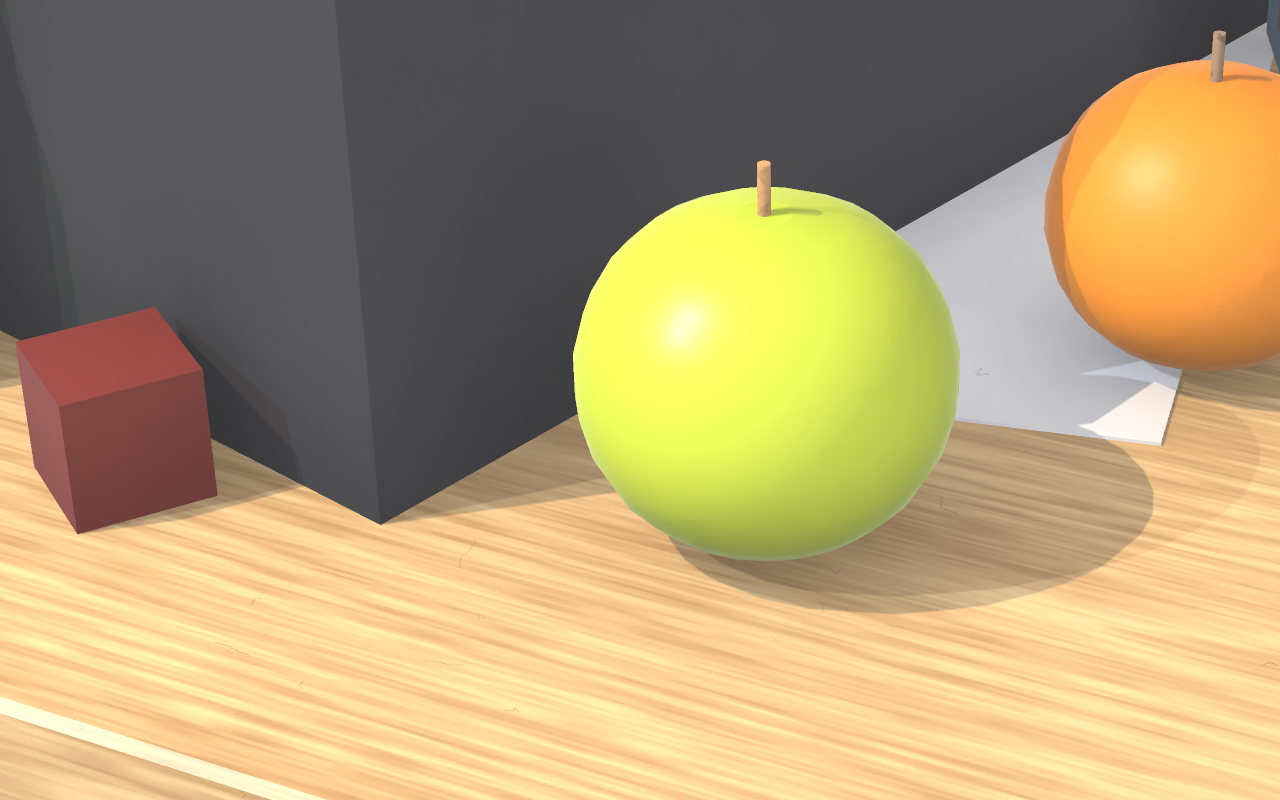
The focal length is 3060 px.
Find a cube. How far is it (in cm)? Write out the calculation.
Pixel: (117, 419)
Endpoints: (94, 322), (142, 515)
Span in pixels = √((142 - 94)² + (515 - 322)²) = 199 px
Actual span ≈ 4.0 cm
Depth = focal length × actual span / span in pixels = 3060 × 4.0 / 199 = 61.5 cm
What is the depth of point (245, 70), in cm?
56.7
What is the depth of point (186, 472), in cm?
60.1
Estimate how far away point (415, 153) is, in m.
0.568
